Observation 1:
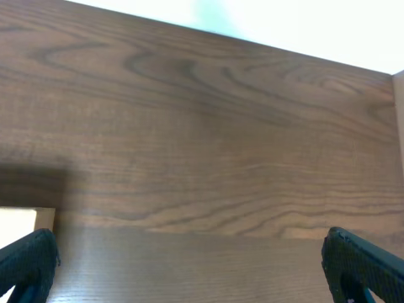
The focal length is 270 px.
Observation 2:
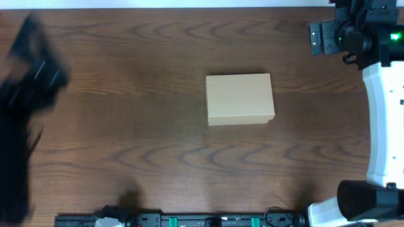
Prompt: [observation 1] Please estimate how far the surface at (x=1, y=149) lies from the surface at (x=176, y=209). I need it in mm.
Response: 258

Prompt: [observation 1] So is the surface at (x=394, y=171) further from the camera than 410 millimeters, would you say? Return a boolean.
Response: True

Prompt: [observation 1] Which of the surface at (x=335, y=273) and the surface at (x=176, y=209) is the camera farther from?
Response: surface at (x=176, y=209)

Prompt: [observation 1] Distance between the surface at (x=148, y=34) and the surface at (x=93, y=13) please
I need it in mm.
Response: 94

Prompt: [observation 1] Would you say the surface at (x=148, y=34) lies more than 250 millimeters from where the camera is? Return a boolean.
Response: True

